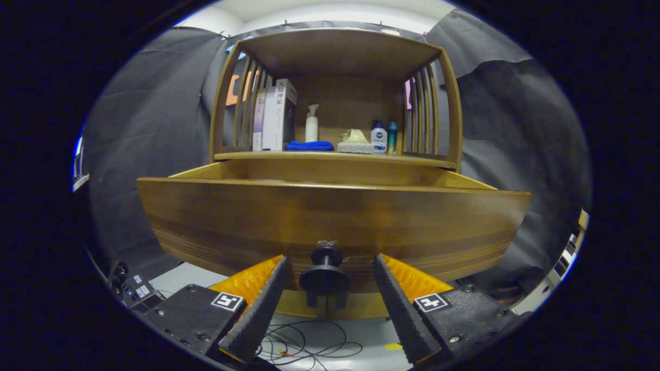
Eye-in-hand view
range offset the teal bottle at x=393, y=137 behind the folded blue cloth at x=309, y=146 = 105 millimeters.
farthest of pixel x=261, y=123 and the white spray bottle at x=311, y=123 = The white spray bottle at x=311, y=123.
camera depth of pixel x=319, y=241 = 141 millimeters.
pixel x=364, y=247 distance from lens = 142 millimeters.
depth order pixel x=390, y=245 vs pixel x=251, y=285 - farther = Pixel x=390, y=245.
